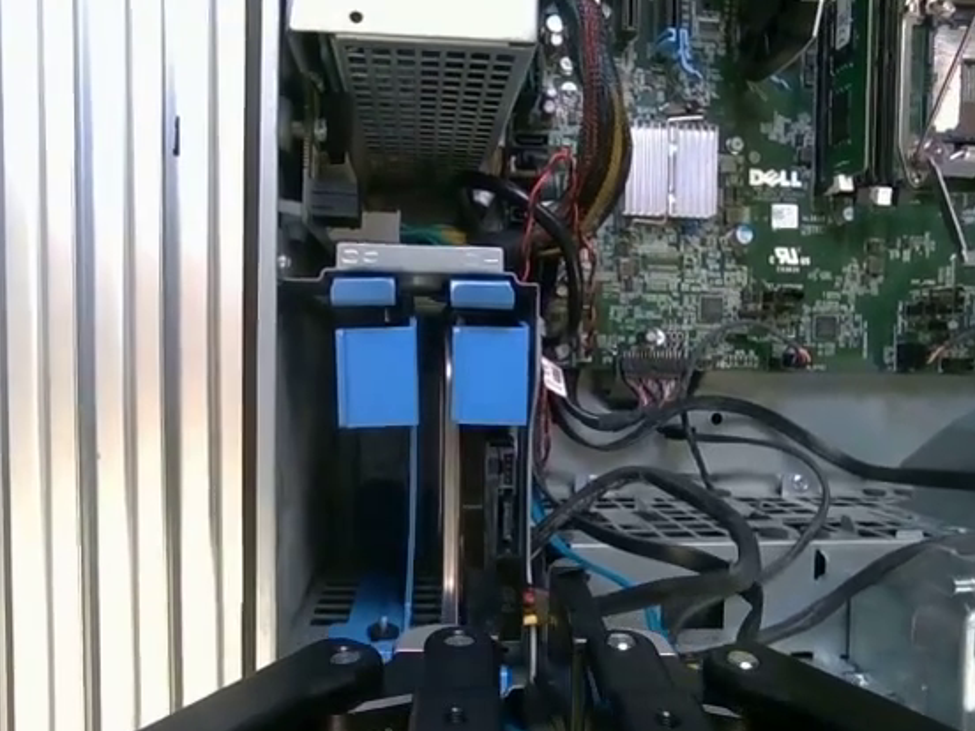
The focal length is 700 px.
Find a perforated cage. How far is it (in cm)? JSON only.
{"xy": [431, 101], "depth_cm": 21.5}
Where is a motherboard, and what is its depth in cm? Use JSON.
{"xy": [880, 244], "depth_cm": 34.0}
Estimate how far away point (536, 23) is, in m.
0.18
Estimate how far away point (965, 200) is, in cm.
34.5
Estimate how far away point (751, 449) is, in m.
0.35
